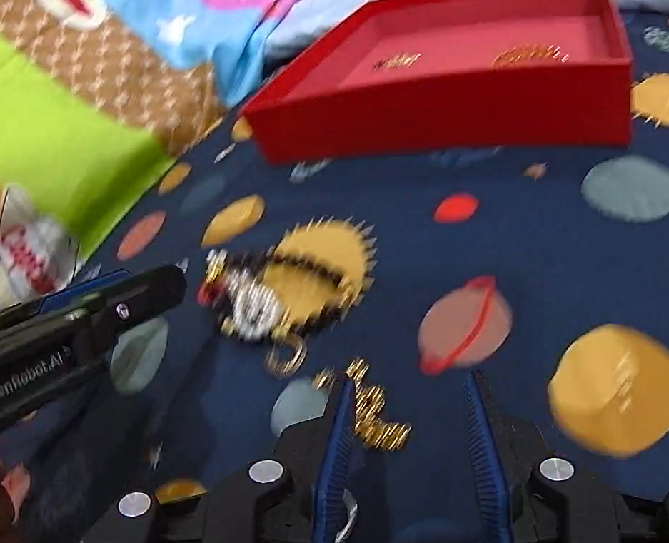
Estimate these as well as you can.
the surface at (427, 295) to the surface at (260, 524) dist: 129 mm
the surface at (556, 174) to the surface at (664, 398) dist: 124 mm
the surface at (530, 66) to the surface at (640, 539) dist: 197 mm
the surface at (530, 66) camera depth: 179 mm
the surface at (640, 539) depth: 54 mm
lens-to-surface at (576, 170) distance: 190 mm
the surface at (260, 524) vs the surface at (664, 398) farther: the surface at (664, 398)
